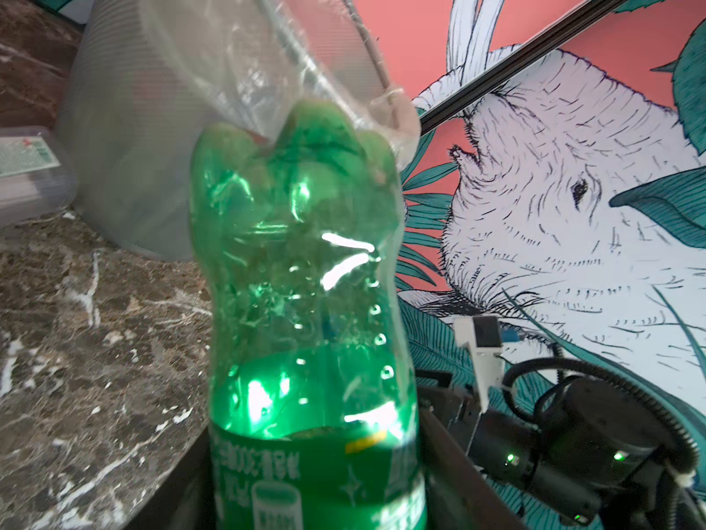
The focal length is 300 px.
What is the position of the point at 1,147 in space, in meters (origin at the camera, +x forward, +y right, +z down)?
(0.196, -0.267, -0.083)

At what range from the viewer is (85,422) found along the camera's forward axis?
0.23m

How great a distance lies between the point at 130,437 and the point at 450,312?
2.261ft

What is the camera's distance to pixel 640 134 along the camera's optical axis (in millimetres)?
626

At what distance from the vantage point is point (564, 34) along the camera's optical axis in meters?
0.68

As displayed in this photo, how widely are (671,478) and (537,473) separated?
0.09 m

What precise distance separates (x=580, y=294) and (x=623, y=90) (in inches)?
15.20

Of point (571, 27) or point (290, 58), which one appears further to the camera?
point (571, 27)

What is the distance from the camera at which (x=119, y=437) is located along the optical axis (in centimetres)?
24.8

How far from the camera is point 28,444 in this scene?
0.658 feet

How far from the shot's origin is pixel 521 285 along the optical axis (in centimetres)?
70.9

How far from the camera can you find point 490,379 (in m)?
0.33

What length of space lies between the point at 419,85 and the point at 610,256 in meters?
0.52

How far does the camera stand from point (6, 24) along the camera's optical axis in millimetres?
271

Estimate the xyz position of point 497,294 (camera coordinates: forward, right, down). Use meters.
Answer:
(0.732, 0.329, 0.062)

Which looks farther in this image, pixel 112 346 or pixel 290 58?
pixel 112 346

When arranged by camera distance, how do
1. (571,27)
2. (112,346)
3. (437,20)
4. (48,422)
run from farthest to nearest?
(571,27) → (437,20) → (112,346) → (48,422)
